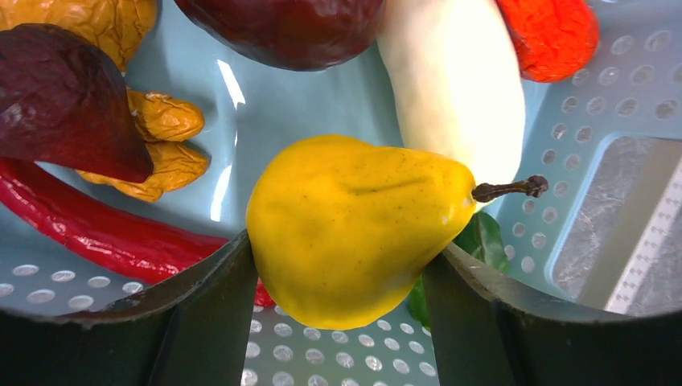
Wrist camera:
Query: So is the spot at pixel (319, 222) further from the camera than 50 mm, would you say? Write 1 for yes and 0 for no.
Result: 1
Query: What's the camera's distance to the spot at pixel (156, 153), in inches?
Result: 6.2 in
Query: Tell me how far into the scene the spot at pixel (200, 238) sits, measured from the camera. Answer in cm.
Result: 17.4 cm
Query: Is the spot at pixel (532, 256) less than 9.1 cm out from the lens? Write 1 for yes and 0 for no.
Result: 0
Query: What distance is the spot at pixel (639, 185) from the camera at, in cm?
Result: 14.6 cm
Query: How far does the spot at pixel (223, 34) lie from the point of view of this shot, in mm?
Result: 126 mm
